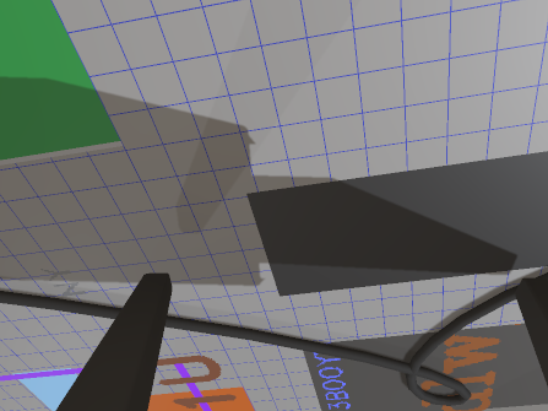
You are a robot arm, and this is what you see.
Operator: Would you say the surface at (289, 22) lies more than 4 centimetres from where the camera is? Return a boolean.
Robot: true
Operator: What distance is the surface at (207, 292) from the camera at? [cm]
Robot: about 15.2 centimetres
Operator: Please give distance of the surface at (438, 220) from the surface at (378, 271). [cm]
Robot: about 2.5 centimetres
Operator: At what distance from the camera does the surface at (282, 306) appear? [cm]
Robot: about 15.5 centimetres
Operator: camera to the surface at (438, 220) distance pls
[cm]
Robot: about 12.8 centimetres
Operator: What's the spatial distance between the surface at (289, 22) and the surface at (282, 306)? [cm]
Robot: about 9.1 centimetres
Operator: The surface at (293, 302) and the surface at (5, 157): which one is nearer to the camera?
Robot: the surface at (5, 157)
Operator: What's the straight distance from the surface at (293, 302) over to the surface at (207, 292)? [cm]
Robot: about 2.8 centimetres
